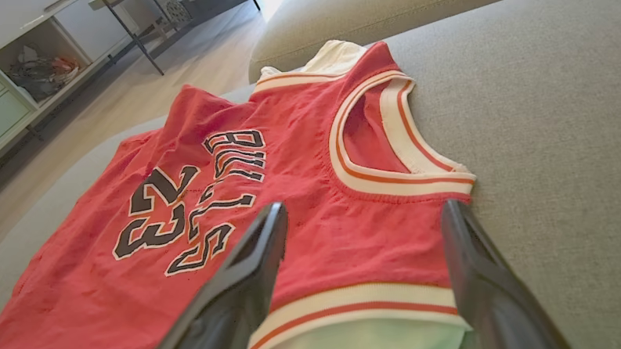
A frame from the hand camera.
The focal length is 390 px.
From the viewpoint of this photo, the spot at (214, 41) is 90.8 inches away.
The estimated distance from the spot at (445, 124) to the spot at (222, 151) is 7.5 inches.
From the viewpoint of this photo, the spot at (445, 124) is 10.8 inches away.
The camera depth at the spot at (40, 318) is 13.6 inches.
Seen from the camera, the spot at (84, 65) lies at a depth of 100.1 inches.
The segment joining the spot at (40, 318) and the spot at (409, 36) has a length of 16.8 inches.
